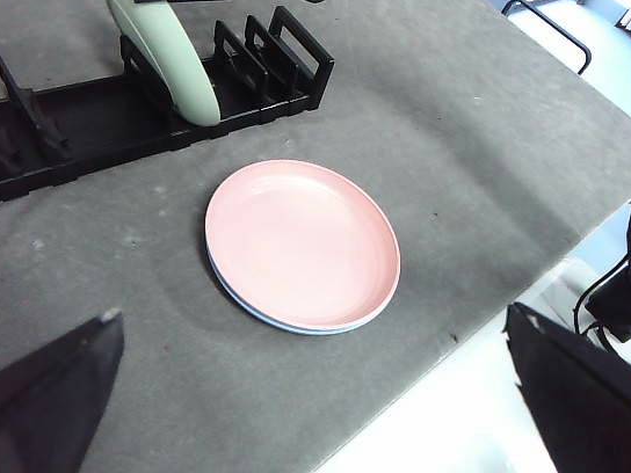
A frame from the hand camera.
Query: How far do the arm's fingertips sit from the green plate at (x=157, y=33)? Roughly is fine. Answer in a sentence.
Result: From the end effector fingertips to the green plate at (x=157, y=33) it is 16 inches.
